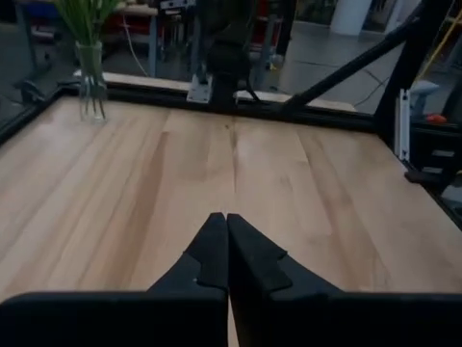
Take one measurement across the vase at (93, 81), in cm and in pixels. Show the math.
True span ~ 4.6 cm
Edge pixels: (80, 83), (105, 81)
Span in pixels = sqrt((105 - 80)**2 + (83 - 81)**2) = 25 px
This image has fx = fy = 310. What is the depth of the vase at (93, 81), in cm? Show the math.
Depth = focal length * true span / span in pixels = 310 * 4.6 / 25 = 57.0 cm
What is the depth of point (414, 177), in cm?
55.2
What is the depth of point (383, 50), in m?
0.610
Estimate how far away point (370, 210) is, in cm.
47.2
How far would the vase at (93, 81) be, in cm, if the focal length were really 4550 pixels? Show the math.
Depth = focal length * true span / span in pixels = 4550 * 4.6 / 25 = 837.2 cm
